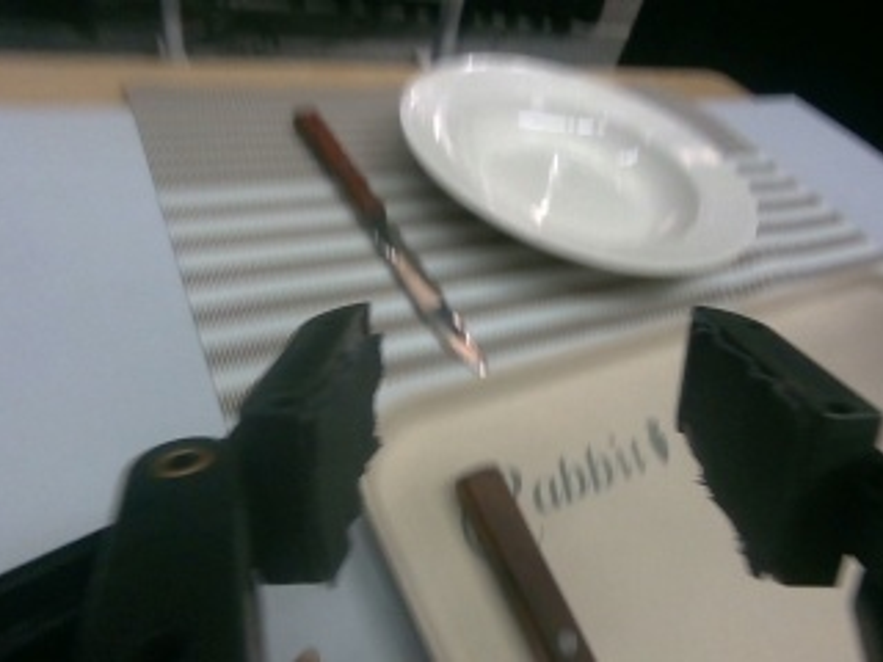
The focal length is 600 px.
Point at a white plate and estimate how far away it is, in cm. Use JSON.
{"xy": [561, 158], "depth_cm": 38.9}
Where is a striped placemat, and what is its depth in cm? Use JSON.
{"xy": [277, 260], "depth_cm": 27.1}
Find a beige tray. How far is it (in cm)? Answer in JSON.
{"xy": [561, 420], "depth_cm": 24.3}
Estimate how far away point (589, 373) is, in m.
0.265
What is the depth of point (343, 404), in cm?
8.1
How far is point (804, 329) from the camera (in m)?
0.331
